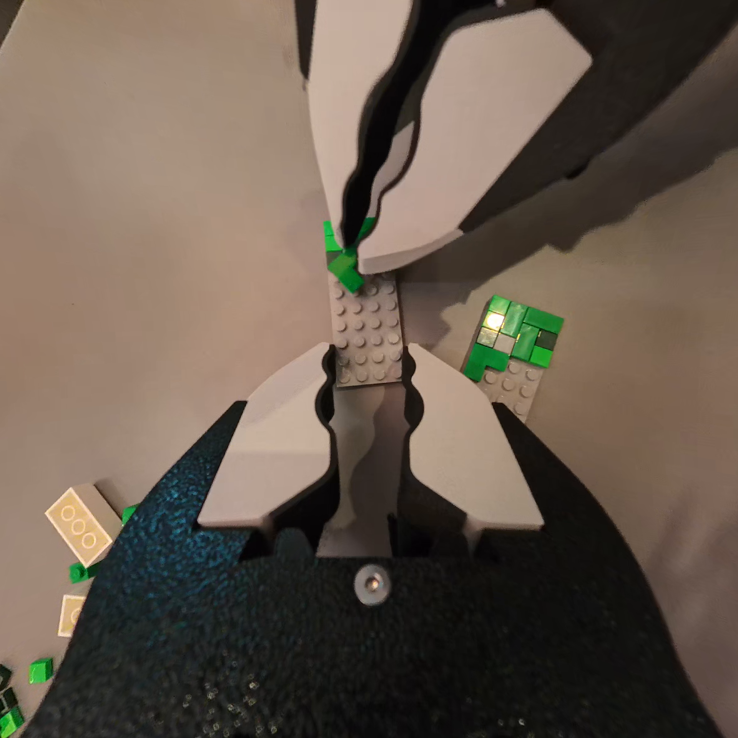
please estimate depth for point <528, 340>
Reply in plain English. Depth: 137 millimeters.
please estimate depth for point <719, 405>
Reply in plain English. Depth: 133 millimeters.
please estimate depth for point <113, 203>
Reply in plain English. Depth: 171 millimeters.
please estimate depth for point <314, 89>
Reply in plain English. Depth: 90 millimeters.
